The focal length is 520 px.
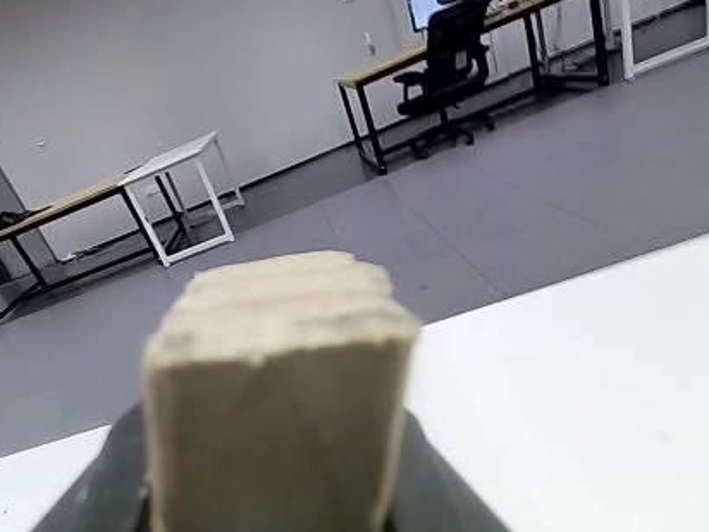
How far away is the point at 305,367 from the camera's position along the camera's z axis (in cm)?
5.5

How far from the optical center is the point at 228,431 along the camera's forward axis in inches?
2.14

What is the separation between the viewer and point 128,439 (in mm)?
67

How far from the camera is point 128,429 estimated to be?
0.226 ft

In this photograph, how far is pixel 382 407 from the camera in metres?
0.057

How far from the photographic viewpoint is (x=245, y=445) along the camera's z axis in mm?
55

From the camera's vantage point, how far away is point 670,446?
0.999 ft

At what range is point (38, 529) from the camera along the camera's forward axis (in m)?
0.056
